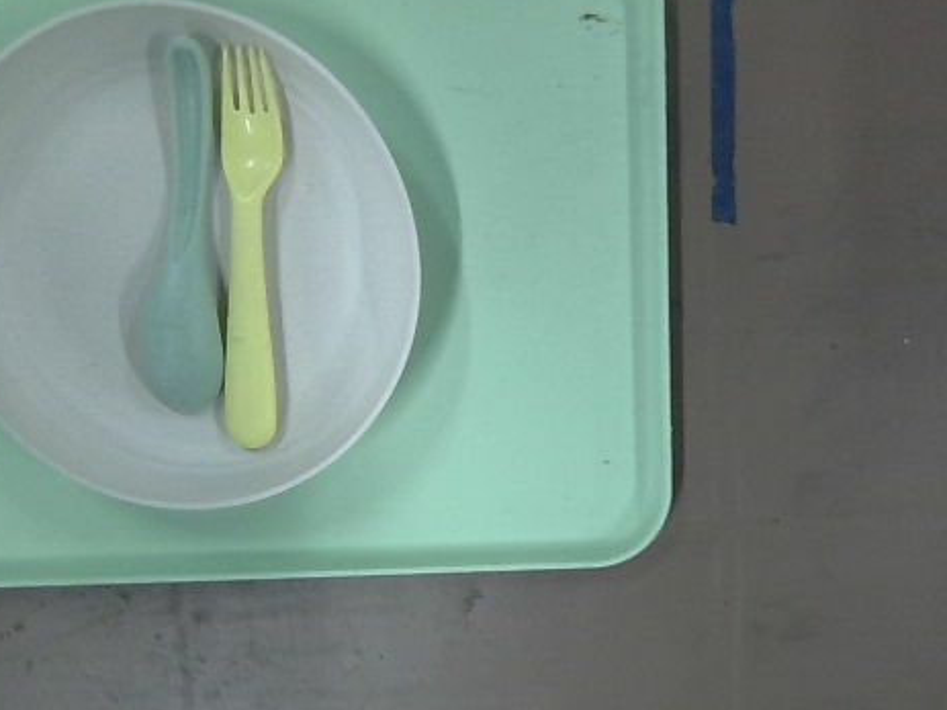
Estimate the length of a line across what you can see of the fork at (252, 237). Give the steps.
Physical span ≈ 16.1 cm
Edges: (252, 48), (252, 449)
Apparent span = 449 − 48 = 401 px
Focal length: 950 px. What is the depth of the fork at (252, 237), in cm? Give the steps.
Depth = focal length × physical span ÷ apparent span = 950 × 16.1 ÷ 401 = 38.1 cm
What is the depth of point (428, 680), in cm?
44.1
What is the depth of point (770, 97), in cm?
39.0
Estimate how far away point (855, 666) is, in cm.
44.1
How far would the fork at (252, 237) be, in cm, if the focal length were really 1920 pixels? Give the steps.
Depth = focal length × physical span ÷ apparent span = 1920 × 16.1 ÷ 401 = 77.1 cm
